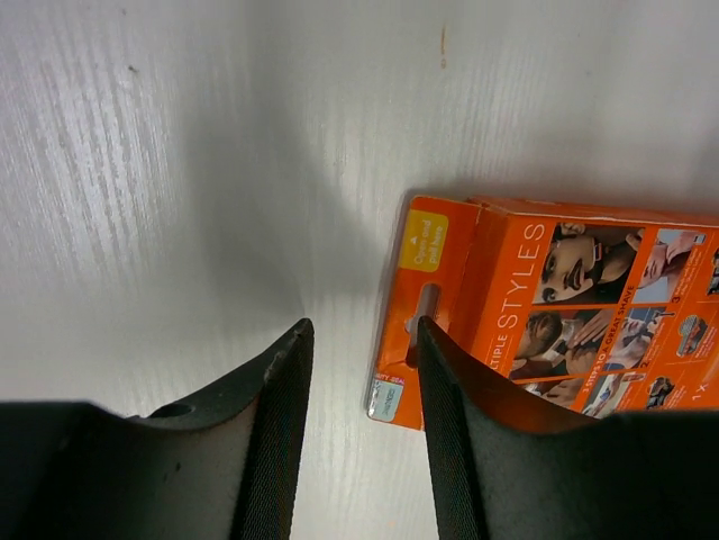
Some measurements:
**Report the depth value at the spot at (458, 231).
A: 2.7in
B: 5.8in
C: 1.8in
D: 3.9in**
B

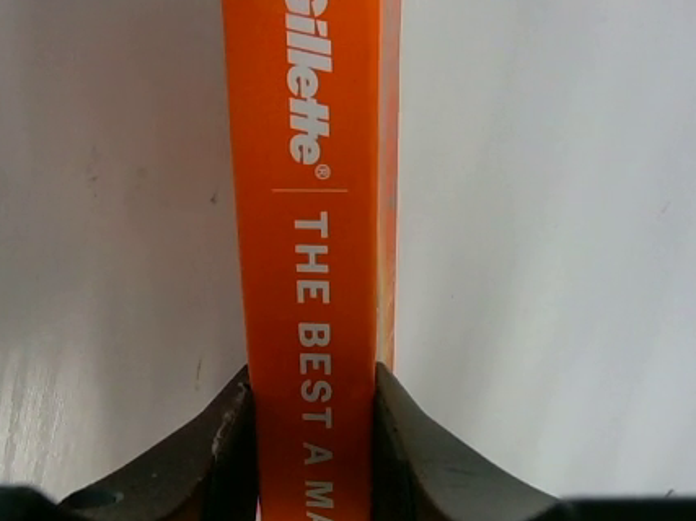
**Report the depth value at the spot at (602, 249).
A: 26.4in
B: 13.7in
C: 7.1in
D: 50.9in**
B

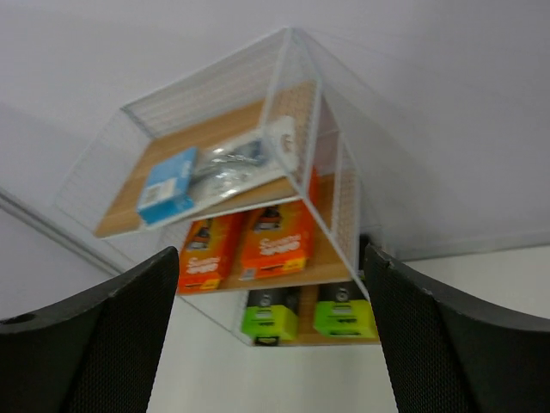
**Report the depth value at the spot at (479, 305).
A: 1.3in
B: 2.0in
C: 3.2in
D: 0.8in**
C

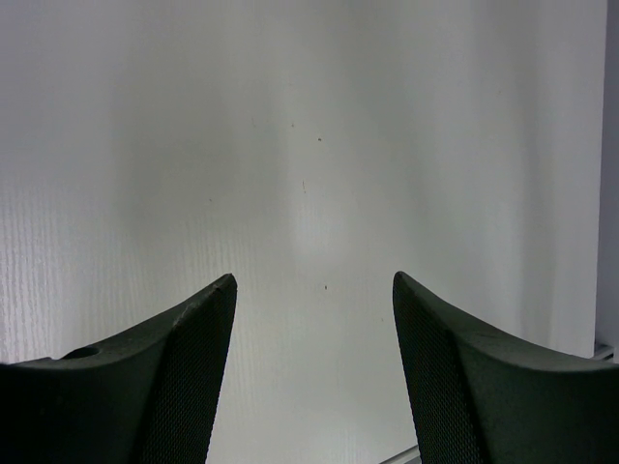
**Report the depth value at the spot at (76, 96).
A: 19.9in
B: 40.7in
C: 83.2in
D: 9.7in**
D

